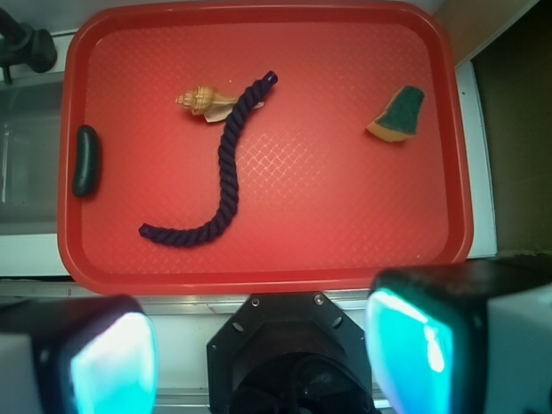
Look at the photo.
the sponge at (399, 114) ↔ the tray at (350, 259) distance = 15.4 centimetres
the spot at pixel (146, 267)–the spot at pixel (146, 250) distance = 1.7 centimetres
the tray at (350, 259) depth estimate = 29.4 centimetres
the sponge at (399, 114) depth from viewpoint = 29.7 centimetres
the spot at pixel (146, 267) camera depth = 28.2 centimetres
lens-to-spot at pixel (146, 250) distance = 28.4 centimetres
the spot at pixel (279, 12) z distance from camera = 30.5 centimetres
depth reading for the spot at pixel (216, 195) = 29.3 centimetres
